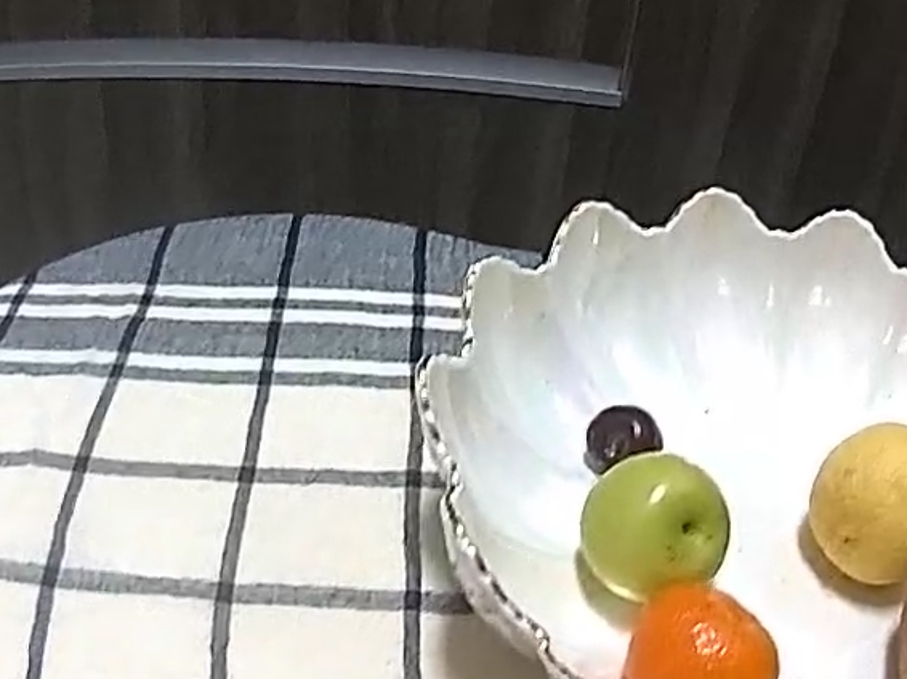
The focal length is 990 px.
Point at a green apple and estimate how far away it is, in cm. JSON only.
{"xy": [654, 526], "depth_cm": 29.5}
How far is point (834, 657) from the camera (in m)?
0.309
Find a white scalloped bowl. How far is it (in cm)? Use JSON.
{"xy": [797, 313], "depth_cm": 39.3}
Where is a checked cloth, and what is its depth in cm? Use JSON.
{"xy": [88, 586], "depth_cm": 32.8}
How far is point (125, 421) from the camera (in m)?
0.385
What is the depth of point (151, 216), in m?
0.907
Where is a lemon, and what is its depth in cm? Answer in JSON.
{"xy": [883, 503], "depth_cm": 29.9}
